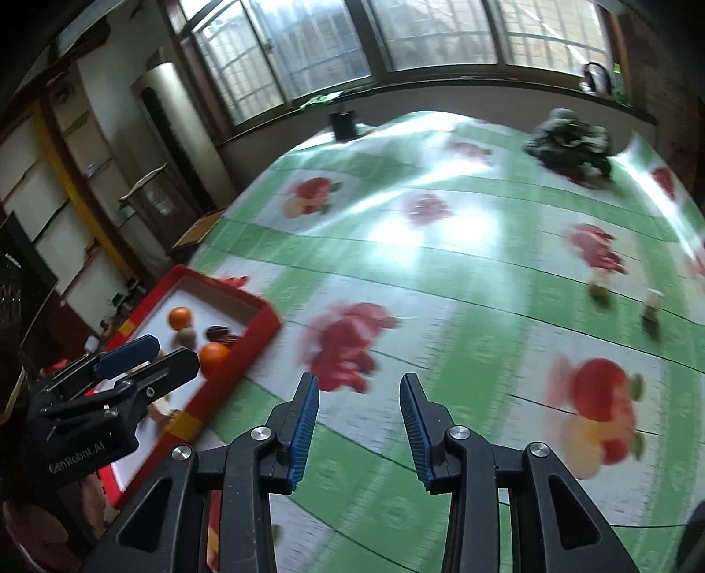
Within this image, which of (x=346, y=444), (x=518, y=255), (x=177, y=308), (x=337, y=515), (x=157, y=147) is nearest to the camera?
(x=337, y=515)

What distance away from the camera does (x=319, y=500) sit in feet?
0.477

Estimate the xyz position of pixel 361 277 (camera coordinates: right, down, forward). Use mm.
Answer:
(7, -35, 270)

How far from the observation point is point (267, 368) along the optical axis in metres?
0.229

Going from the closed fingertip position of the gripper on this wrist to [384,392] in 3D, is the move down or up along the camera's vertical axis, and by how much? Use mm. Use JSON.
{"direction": "down", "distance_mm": 20}

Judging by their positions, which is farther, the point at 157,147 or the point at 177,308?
the point at 157,147

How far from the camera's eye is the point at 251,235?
0.396 m

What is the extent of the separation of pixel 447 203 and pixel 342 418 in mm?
286

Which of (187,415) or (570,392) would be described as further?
(187,415)

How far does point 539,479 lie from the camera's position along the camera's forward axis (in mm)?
51

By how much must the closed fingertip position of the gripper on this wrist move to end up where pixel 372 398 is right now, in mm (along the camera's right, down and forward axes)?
(12, 23, 56)

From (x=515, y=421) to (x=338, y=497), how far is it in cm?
12.3

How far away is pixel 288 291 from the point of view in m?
0.292

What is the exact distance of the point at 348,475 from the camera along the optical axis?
15.3cm

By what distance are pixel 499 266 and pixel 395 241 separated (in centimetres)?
11.7

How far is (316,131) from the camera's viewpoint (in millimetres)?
1317

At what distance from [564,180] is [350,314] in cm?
39.8

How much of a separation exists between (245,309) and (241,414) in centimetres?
12.4

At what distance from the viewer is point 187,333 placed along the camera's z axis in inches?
10.11

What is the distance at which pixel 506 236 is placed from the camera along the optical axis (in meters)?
0.250

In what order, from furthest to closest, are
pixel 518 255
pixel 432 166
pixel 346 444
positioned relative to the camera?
pixel 432 166 → pixel 518 255 → pixel 346 444

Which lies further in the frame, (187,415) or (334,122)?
(334,122)

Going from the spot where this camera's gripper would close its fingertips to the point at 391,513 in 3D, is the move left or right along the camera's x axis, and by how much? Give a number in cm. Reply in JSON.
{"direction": "right", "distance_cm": 2.1}

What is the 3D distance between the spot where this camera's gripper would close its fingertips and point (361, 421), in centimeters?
6.0

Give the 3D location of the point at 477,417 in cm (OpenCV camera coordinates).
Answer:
(7.9, 6.7, 15.4)

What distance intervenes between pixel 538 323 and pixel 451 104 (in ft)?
4.070

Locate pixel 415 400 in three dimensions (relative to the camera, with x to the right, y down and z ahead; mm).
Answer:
(23, 33, 97)
